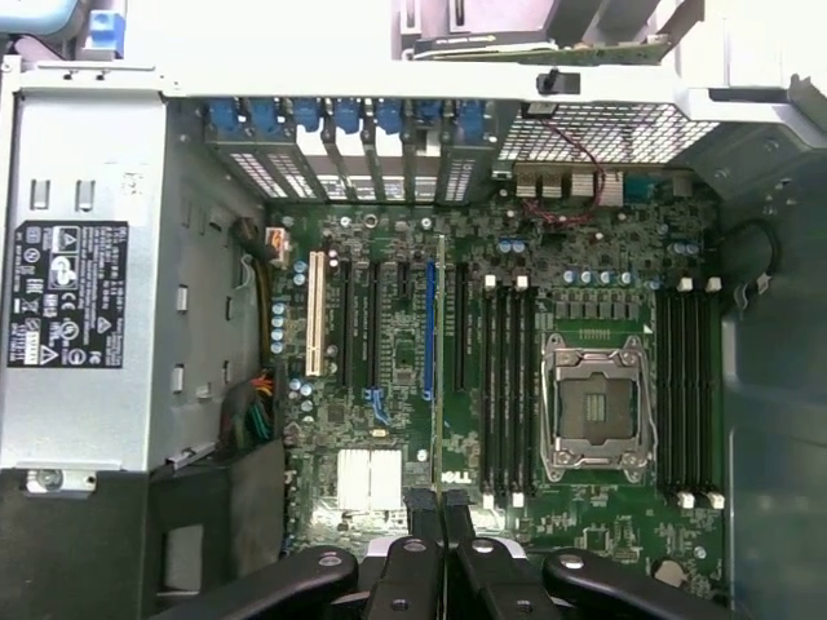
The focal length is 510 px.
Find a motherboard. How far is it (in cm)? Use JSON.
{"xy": [509, 349], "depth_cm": 36.0}
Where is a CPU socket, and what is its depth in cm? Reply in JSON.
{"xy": [598, 425], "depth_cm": 35.5}
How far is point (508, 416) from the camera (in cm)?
35.5
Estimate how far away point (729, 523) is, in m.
0.348
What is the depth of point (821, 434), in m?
0.272
